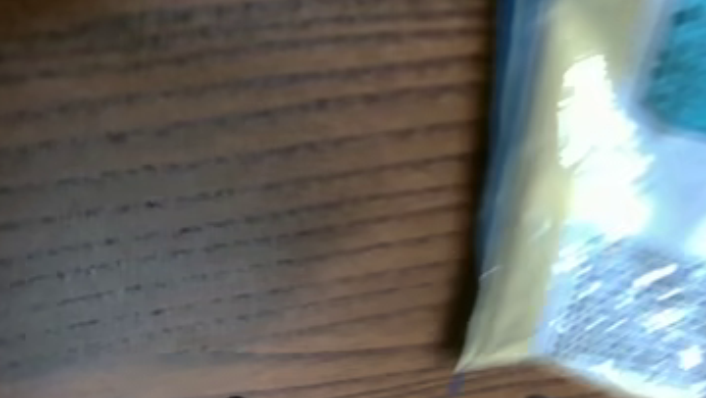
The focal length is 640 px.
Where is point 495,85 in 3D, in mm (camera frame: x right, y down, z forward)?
(32, -25, 142)

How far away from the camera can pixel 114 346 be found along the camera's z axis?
0.143m

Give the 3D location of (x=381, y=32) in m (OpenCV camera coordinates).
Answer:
(0.006, -0.033, 0.127)

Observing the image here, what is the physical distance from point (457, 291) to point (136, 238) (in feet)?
0.277

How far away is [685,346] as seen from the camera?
17.1cm

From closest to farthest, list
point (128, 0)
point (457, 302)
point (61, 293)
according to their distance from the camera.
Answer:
point (128, 0), point (61, 293), point (457, 302)

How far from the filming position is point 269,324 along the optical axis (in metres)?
0.155

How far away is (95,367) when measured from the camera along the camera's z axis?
0.474 feet

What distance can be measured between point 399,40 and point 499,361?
0.353ft

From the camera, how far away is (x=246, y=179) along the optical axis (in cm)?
13.3

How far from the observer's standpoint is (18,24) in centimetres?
10.6

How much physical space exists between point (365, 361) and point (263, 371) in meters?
0.028

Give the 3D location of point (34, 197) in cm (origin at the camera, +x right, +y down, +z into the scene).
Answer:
(-6.0, 0.0, 12.1)

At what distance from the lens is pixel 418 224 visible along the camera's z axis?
155 mm

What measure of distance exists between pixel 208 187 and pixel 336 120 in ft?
0.097

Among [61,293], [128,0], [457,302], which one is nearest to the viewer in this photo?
[128,0]

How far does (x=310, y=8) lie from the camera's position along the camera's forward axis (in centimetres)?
12.0

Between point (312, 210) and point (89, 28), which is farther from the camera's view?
point (312, 210)

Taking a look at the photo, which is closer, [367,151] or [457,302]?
[367,151]

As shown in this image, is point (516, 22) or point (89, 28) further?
point (516, 22)

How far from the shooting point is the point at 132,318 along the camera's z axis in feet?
0.464

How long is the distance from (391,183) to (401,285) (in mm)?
31
